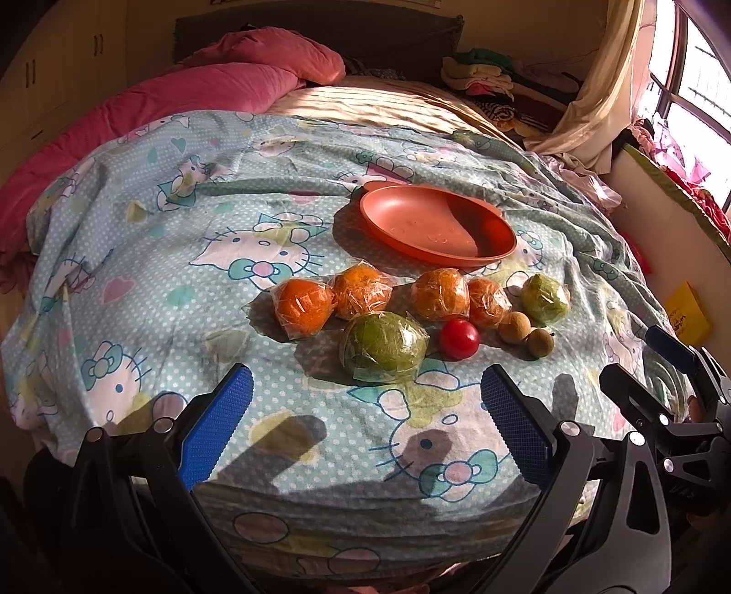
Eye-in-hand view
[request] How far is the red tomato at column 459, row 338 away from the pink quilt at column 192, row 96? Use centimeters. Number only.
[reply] 57.1
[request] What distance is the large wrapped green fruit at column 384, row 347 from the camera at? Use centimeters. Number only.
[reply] 15.5
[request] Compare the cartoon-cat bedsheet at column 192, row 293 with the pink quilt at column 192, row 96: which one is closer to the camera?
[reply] cartoon-cat bedsheet
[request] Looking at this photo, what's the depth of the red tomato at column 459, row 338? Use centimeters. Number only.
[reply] 18.4
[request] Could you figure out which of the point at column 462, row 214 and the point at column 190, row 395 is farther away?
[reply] point at column 462, row 214
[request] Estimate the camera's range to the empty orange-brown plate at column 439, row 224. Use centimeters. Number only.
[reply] 29.0
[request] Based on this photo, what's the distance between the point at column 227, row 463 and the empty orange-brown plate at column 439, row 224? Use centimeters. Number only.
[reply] 28.5
